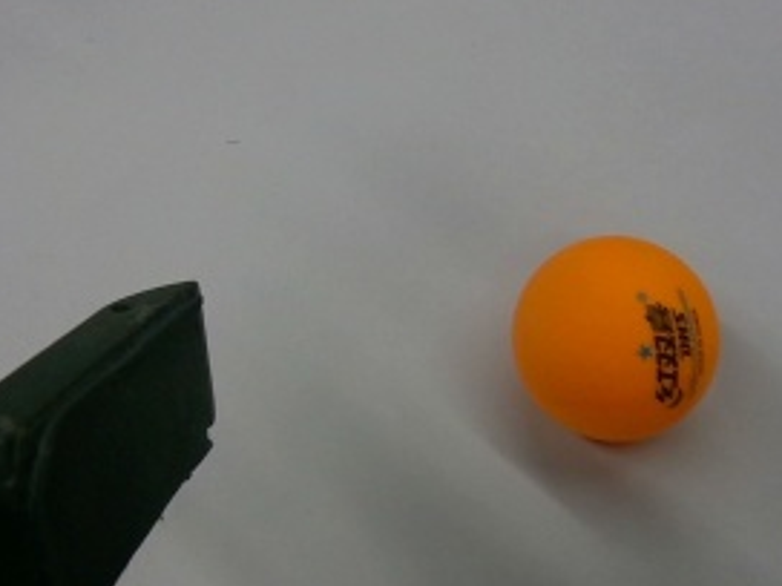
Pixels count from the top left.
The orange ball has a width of 3.6 cm.
